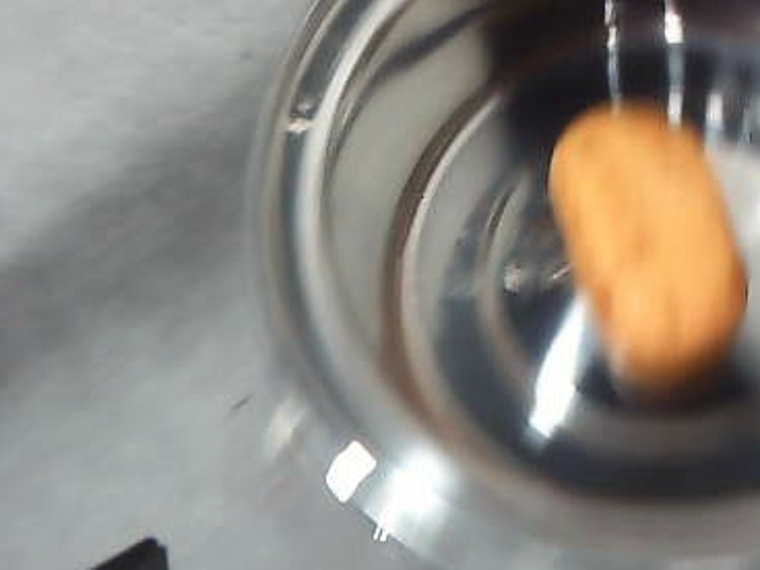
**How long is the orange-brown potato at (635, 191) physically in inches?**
3.7

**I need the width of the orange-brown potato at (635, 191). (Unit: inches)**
2.0

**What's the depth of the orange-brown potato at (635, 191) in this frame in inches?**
11.5

